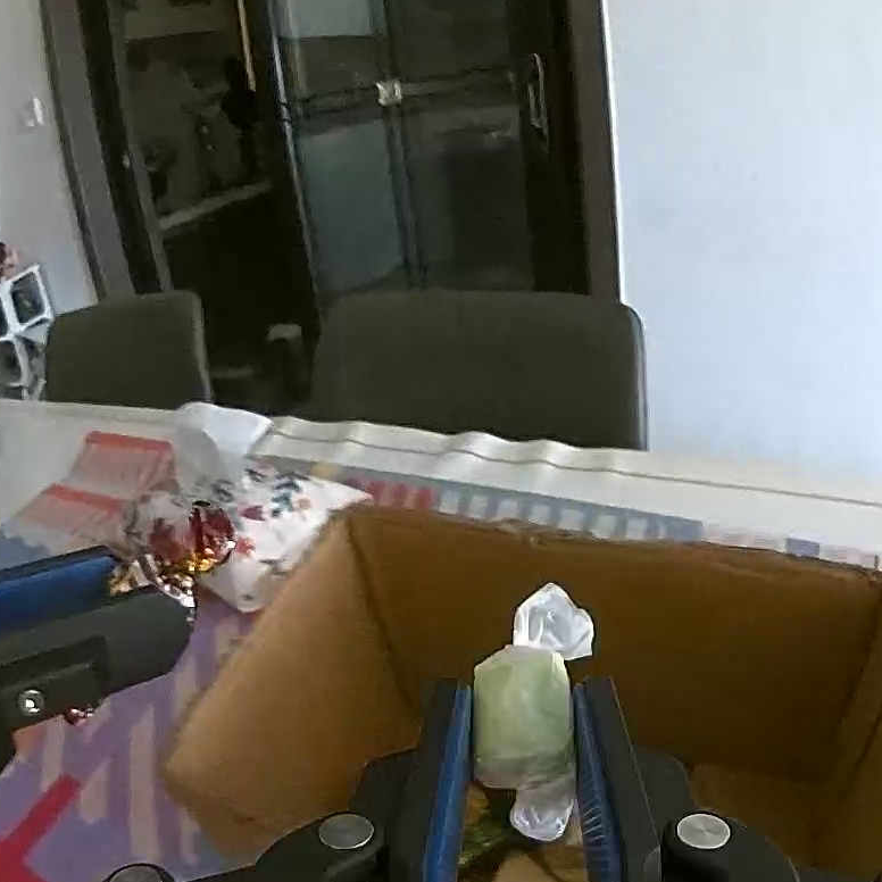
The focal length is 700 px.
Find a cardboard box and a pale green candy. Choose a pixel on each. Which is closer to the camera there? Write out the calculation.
Cardboard box: at (779, 672), depth ≈ 27.2 cm
Pale green candy: at (519, 692), depth ≈ 11.8 cm
Compare the depths: 11.8 < 27.2
Closer: pale green candy
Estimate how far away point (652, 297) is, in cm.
129.9
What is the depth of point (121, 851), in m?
0.314
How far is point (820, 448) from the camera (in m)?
1.362
